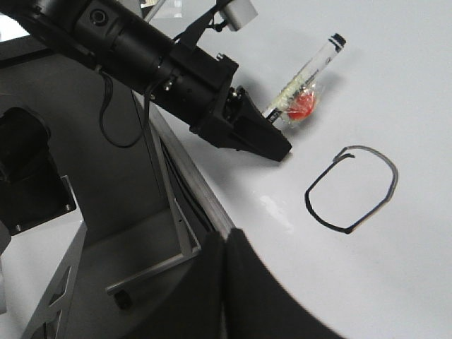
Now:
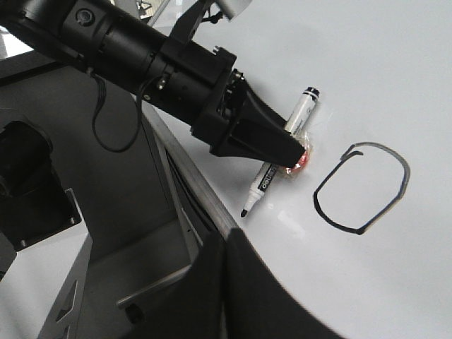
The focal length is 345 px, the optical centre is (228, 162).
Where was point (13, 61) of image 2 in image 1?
[10, 45]
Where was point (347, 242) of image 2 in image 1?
[335, 240]
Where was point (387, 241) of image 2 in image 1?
[372, 241]
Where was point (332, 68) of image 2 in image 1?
[330, 72]
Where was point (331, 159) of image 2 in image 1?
[324, 160]
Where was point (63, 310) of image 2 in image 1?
[56, 294]
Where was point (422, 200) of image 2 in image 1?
[408, 204]
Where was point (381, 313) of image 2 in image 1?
[364, 309]
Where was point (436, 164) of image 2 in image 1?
[422, 171]
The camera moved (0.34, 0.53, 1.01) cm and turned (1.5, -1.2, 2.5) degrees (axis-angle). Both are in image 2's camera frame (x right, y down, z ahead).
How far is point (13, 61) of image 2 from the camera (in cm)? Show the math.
Same point in image 1: (10, 45)
Lens distortion: small
Corrected for the turn = (10, 45) rotated by (-1.5, 1.2, -2.5) degrees = (17, 66)
Parallax in y = 66 - 61 = 5 px, too small to triangulate
Estimated depth ≈ 84.7 cm
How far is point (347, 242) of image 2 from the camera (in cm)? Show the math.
Same point in image 1: (335, 240)
Lens distortion: small
Corrected for the turn = (335, 240) rotated by (-1.5, 1.2, -2.5) degrees = (347, 245)
Parallax in y = 245 - 242 = 3 px, too small to triangulate
Estimated depth ≈ 27.9 cm
